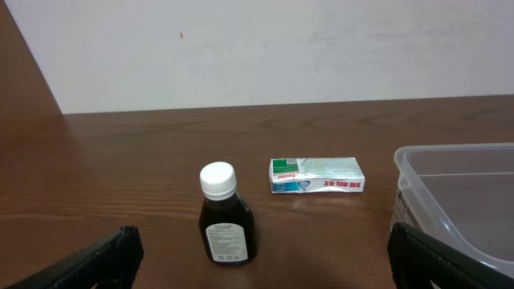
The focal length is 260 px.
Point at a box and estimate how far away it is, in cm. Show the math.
Position in the image: (300, 176)
Edges: (269, 176), (362, 174)
Size in the image = √((362 - 269)² + (176 - 174)²) = 93 px
True size ≈ 11.9 cm
Depth = focal length × true size / size in the image = 260 × 11.9 / 93 = 33.3 cm
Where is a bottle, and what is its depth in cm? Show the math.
Position in the image: (226, 221)
Edges: (200, 215), (250, 212)
Size in the image = √((250 - 200)² + (215 - 212)²) = 50 px
True size ≈ 4.7 cm
Depth = focal length × true size / size in the image = 260 × 4.7 / 50 = 24.4 cm
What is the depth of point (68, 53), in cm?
56.6
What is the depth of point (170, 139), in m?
0.504
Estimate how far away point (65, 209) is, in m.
0.357
